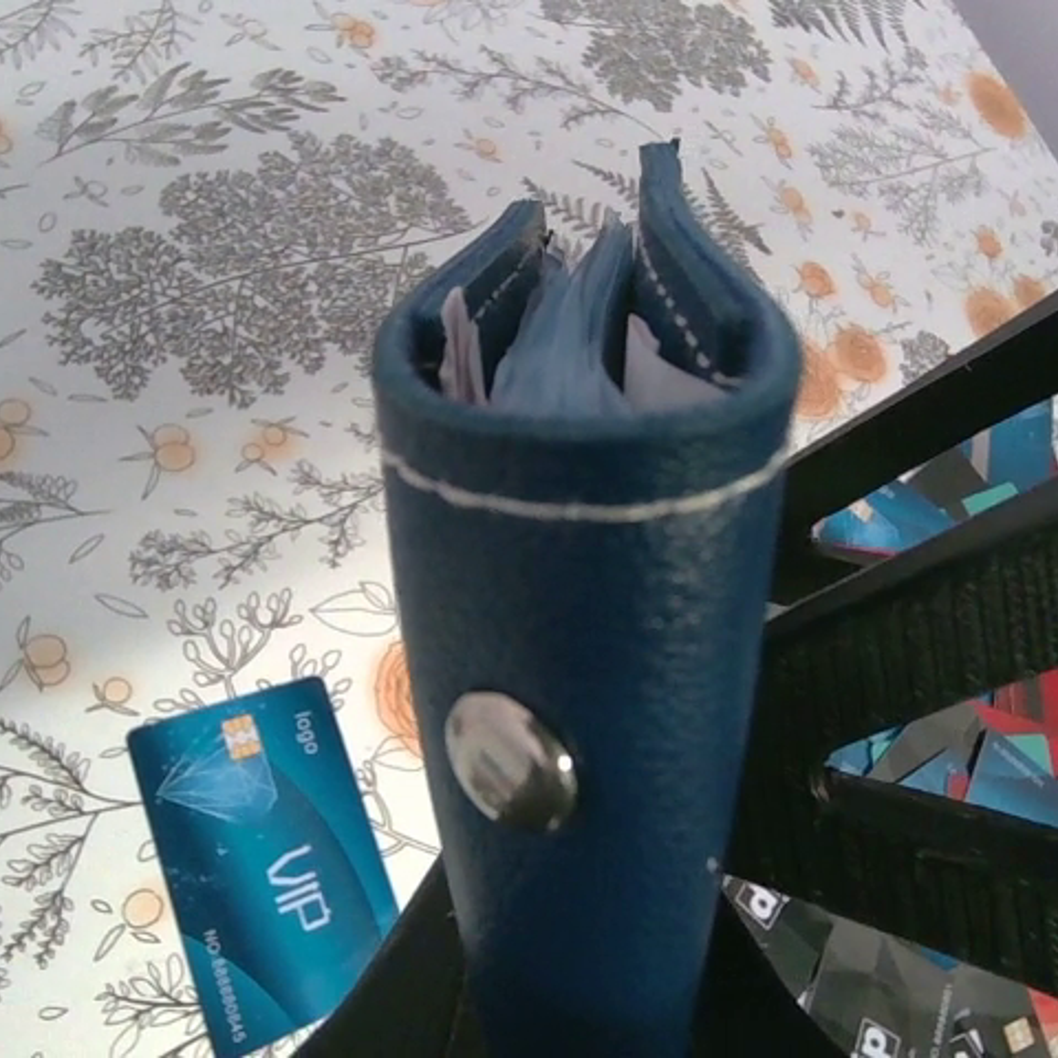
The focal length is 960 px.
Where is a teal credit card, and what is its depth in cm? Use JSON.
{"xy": [281, 893], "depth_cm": 24.8}
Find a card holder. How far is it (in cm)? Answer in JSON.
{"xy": [580, 527], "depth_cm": 4.3}
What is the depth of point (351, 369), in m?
0.314
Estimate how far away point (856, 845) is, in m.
0.075
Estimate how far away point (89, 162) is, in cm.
30.1
